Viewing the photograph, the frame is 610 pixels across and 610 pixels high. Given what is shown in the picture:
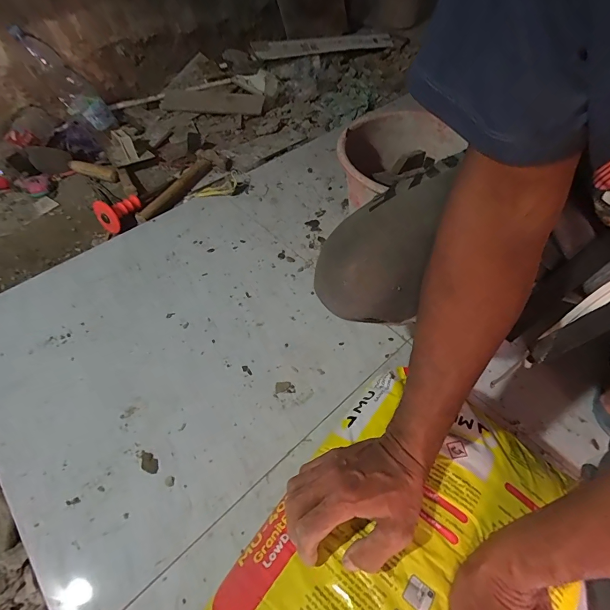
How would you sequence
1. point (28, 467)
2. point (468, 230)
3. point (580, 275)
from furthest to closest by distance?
point (28, 467) > point (580, 275) > point (468, 230)

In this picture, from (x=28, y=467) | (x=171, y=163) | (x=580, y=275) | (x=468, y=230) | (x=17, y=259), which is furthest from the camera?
(x=171, y=163)

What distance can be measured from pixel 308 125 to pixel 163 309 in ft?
2.649

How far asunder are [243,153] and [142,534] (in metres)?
0.979

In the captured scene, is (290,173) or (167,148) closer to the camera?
(290,173)

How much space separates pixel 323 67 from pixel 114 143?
2.705 ft

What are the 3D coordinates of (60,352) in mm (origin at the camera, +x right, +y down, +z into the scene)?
(-438, 84, 638)

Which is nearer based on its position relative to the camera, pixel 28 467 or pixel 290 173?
pixel 28 467

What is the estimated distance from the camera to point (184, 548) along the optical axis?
460 mm

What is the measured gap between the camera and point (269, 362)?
61.3 cm

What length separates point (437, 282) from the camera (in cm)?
31.4

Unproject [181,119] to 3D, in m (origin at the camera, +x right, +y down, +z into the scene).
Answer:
(-0.440, -0.657, 1.262)

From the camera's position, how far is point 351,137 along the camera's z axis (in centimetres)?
68.7

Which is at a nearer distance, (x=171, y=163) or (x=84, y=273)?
(x=84, y=273)

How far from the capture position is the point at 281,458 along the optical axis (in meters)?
0.522

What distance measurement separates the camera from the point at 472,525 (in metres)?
0.348

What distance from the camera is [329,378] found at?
0.596 meters

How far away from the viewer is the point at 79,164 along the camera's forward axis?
103.7 centimetres

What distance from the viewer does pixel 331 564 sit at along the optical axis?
342 mm

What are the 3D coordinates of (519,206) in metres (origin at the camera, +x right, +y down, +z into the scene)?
(0.169, -0.077, 0.280)

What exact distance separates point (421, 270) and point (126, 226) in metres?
0.765

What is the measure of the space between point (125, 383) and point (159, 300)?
0.180 m

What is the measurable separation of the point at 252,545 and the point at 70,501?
11.38 inches
